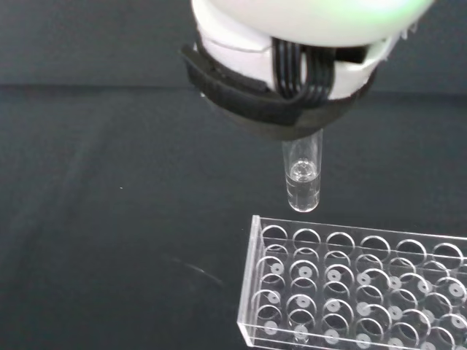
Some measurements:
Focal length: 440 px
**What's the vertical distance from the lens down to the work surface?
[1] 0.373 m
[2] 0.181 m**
1

